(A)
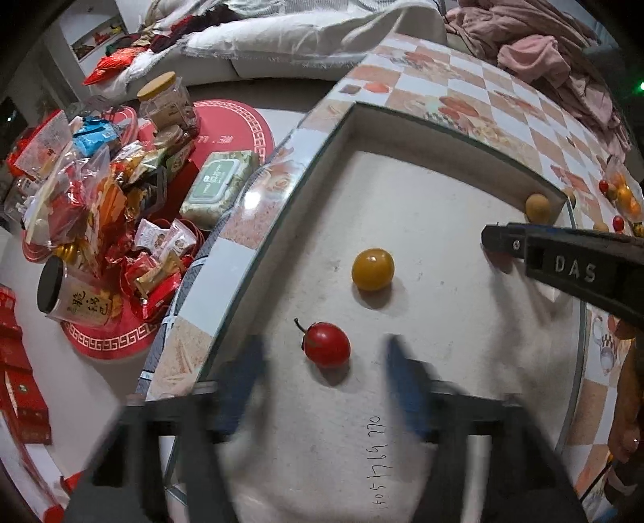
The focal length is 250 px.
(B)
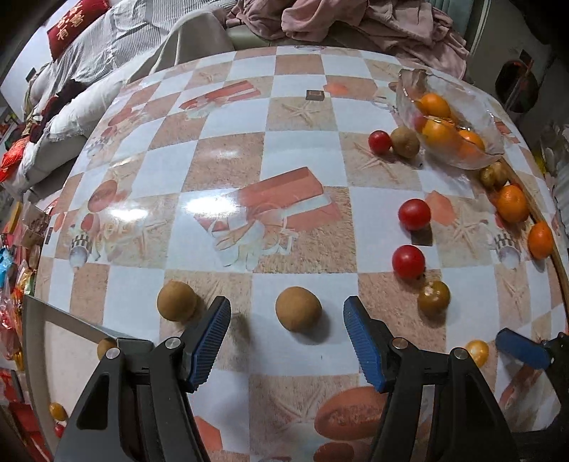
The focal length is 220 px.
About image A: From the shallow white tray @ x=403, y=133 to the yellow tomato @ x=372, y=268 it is 13.0 cm.
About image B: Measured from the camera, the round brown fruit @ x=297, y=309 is 10.9 cm away.
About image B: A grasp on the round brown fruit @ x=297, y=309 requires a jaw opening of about 2.6 cm.
